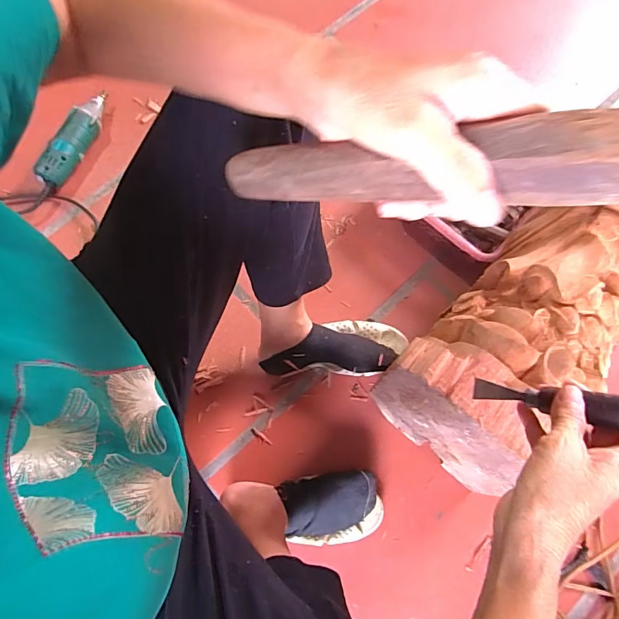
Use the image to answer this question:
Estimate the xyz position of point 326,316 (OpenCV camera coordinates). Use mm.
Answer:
(30, 14, 735)

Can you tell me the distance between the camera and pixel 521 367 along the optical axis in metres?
0.42

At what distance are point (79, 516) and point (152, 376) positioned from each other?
128mm

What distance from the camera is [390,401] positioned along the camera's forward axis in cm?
56.9

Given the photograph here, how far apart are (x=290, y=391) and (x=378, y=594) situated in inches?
12.77

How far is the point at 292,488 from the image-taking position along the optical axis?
23.58 inches

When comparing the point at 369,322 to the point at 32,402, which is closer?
the point at 32,402

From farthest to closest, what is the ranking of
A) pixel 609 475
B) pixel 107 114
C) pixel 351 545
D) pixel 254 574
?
pixel 107 114 → pixel 351 545 → pixel 254 574 → pixel 609 475

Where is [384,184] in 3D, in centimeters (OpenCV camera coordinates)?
(4.2, -6.9, 24.2)

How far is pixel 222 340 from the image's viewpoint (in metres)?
0.72

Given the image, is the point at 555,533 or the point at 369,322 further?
the point at 369,322

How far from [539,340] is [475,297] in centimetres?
9.7

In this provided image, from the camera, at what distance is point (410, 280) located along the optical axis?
76.0cm

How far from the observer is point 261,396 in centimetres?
69.4

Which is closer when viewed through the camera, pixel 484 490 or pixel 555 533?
pixel 555 533

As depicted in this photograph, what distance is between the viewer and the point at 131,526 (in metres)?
0.24

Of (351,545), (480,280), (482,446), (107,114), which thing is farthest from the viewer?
(107,114)

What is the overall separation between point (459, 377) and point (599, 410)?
0.407ft

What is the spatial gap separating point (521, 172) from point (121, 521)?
275 millimetres

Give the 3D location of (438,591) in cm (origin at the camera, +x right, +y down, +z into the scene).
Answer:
(18.8, 41.2, 59.8)

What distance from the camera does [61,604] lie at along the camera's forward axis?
18.2 cm

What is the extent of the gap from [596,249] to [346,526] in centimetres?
49.1

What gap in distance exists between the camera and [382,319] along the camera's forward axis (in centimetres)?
73.9
